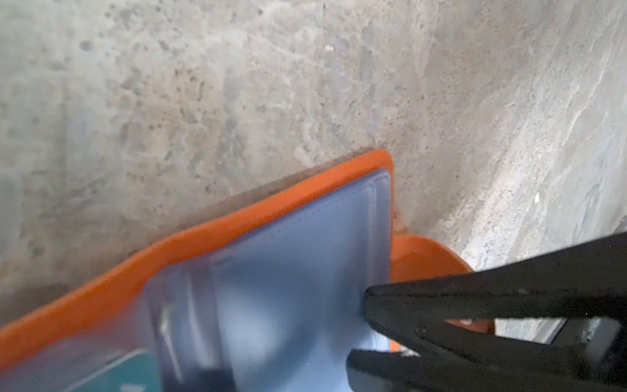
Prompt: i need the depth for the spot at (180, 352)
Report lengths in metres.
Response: Roughly 0.083 m

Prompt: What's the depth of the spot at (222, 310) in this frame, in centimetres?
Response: Roughly 8.9 cm

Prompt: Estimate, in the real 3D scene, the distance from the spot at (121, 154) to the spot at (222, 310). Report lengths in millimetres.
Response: Roughly 36 mm

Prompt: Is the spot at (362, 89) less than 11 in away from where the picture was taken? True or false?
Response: True

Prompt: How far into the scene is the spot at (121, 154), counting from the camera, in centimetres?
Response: Roughly 7.3 cm

